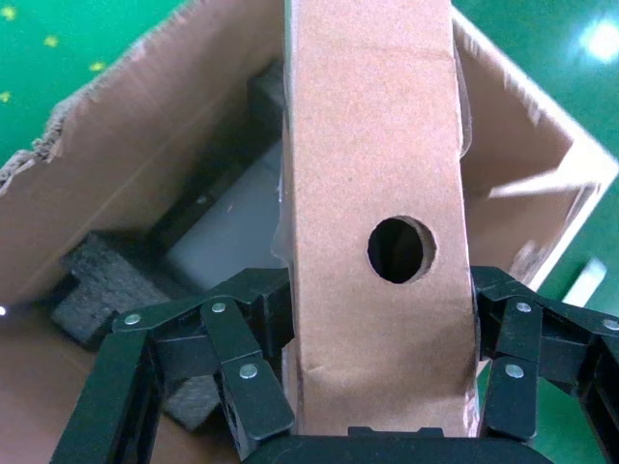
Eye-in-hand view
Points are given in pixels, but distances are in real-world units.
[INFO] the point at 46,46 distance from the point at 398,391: 50 cm
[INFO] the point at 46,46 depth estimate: 45 cm
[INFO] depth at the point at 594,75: 51 cm
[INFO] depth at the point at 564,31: 50 cm
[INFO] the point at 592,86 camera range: 51 cm
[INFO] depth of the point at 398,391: 11 cm
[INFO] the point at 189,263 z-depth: 49 cm
